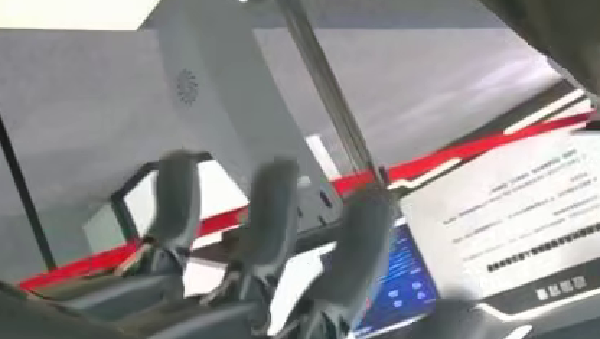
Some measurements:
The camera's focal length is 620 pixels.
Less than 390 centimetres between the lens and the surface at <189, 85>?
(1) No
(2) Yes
(2) Yes

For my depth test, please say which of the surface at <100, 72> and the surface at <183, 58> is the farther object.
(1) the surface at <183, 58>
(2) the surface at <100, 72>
(2) the surface at <100, 72>

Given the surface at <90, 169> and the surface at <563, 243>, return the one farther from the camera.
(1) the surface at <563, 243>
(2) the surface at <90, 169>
(1) the surface at <563, 243>

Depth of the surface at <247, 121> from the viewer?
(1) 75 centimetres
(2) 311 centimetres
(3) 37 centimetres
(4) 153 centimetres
(4) 153 centimetres

